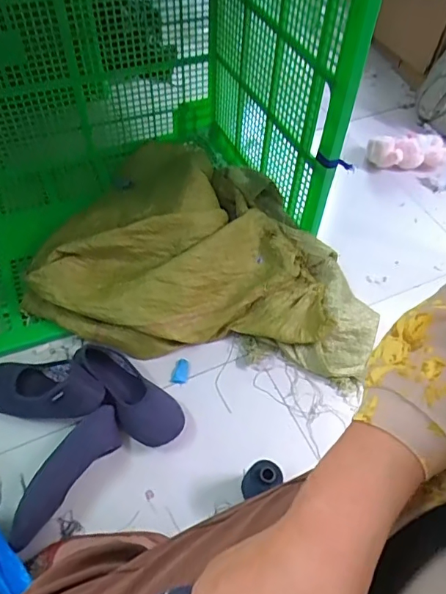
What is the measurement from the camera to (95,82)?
116.3 cm

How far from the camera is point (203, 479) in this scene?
825 mm

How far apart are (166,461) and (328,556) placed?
0.650 meters

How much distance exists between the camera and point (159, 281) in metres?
0.922

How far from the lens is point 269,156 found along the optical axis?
1.121 m

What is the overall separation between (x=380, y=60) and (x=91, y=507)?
1571 millimetres

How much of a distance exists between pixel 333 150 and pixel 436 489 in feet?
2.326

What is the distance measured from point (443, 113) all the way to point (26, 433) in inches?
54.84

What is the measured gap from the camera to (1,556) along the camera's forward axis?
694mm

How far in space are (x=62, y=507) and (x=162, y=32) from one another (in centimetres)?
103.2

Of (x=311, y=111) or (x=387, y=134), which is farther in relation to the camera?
(x=387, y=134)

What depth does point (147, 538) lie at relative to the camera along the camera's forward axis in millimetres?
694

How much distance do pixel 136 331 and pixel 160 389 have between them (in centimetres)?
12.2

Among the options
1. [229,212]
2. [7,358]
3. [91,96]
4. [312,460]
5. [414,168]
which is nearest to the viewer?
[312,460]

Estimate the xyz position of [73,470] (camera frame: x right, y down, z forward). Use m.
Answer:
(-0.246, 0.286, 0.783)

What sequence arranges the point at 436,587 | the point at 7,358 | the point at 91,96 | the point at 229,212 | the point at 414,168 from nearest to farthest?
the point at 436,587, the point at 7,358, the point at 229,212, the point at 91,96, the point at 414,168

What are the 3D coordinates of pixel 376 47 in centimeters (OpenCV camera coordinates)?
(47.9, -77.8, 148.0)

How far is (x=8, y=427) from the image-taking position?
858mm

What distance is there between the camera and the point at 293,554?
23.5 centimetres

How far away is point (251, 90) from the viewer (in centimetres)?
112.5

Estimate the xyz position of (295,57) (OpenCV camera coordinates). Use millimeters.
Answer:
(140, -463, 919)

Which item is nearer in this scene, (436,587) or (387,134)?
(436,587)

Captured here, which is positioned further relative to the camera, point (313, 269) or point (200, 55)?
point (200, 55)
